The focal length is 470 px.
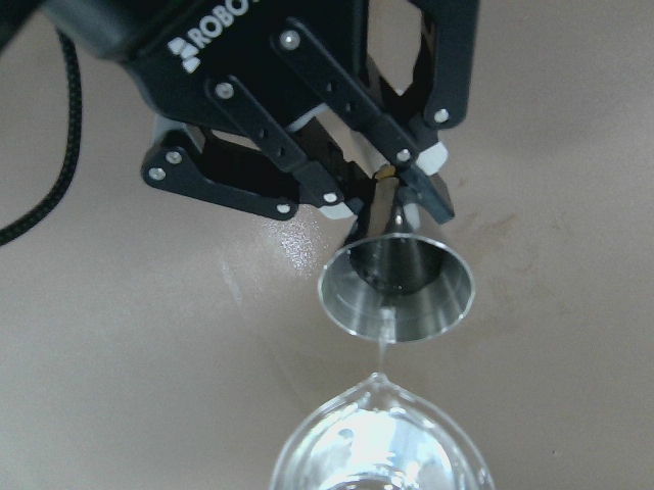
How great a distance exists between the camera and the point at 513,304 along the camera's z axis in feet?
1.102

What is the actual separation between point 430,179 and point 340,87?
0.177 ft

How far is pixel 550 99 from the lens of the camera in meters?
0.288

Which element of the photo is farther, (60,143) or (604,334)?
(60,143)

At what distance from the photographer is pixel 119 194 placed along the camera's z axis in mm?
367

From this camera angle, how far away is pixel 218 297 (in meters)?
0.381

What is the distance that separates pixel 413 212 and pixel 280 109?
0.053 metres

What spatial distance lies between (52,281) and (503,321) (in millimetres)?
372

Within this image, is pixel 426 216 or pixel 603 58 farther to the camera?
pixel 603 58

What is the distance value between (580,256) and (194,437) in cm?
36.0

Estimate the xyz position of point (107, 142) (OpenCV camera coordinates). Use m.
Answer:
(-0.165, -0.076, 0.353)

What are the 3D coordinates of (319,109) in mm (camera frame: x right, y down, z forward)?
(-3, -40, 140)

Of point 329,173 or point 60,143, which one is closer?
point 329,173

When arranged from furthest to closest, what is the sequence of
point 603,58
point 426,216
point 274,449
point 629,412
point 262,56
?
point 274,449 → point 629,412 → point 603,58 → point 426,216 → point 262,56

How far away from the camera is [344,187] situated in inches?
6.66

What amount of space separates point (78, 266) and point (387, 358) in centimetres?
26.8

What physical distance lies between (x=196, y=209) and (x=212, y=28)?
249mm

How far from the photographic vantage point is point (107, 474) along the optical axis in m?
0.477

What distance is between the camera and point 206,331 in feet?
1.294

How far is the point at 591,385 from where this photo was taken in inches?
13.59

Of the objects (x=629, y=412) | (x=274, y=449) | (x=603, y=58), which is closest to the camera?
(x=603, y=58)

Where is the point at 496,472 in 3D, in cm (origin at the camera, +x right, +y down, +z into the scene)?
(13.7, 18.8, 38.7)

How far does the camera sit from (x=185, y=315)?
15.48 inches
